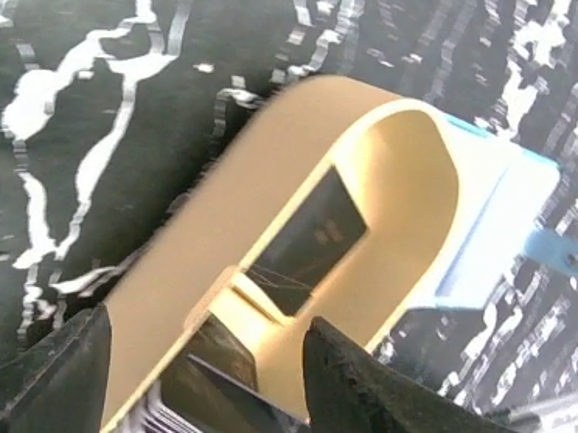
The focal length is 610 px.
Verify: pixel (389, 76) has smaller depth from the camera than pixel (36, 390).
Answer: nope
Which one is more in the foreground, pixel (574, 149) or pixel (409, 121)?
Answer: That would be pixel (409, 121).
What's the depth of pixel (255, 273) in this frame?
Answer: Pixel (255, 273) sits about 241 millimeters away.
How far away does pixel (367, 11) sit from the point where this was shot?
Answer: It's roughly 232 millimeters from the lens.
